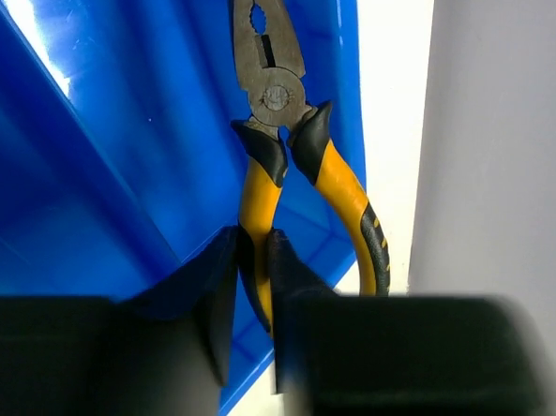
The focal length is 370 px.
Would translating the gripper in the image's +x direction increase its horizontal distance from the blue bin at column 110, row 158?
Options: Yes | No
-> Yes
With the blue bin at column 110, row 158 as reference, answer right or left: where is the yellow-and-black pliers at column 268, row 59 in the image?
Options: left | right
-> right
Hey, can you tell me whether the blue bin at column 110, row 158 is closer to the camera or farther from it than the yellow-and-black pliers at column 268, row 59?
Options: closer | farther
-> farther
